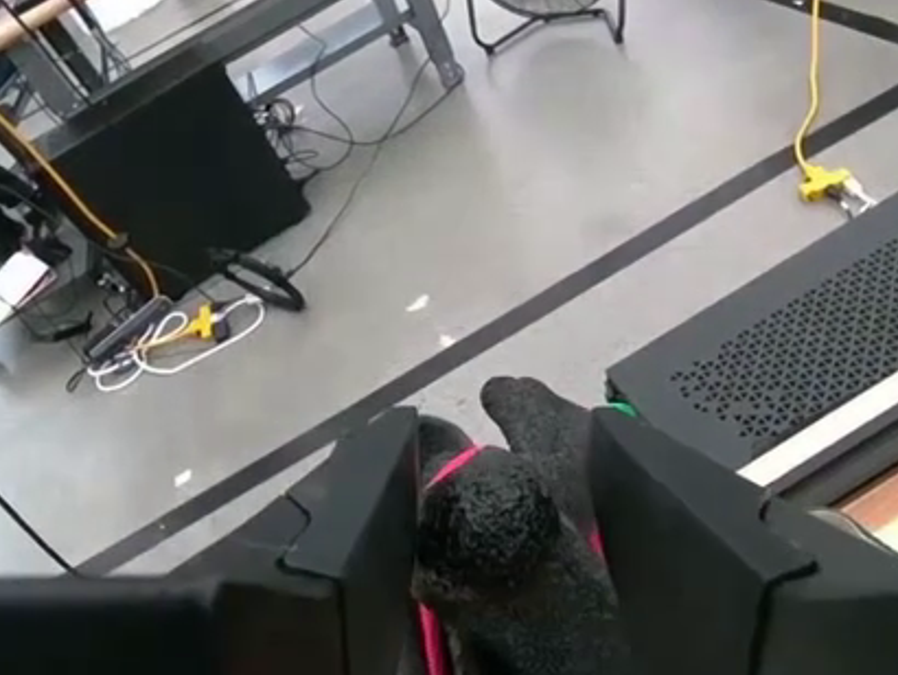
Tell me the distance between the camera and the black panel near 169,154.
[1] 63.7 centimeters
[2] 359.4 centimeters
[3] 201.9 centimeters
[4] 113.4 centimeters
3
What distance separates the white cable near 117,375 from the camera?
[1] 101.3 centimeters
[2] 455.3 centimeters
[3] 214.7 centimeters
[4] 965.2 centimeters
3
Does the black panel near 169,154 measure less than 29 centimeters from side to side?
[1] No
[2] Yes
1
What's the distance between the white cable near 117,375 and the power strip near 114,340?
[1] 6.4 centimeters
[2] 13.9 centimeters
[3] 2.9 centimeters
2
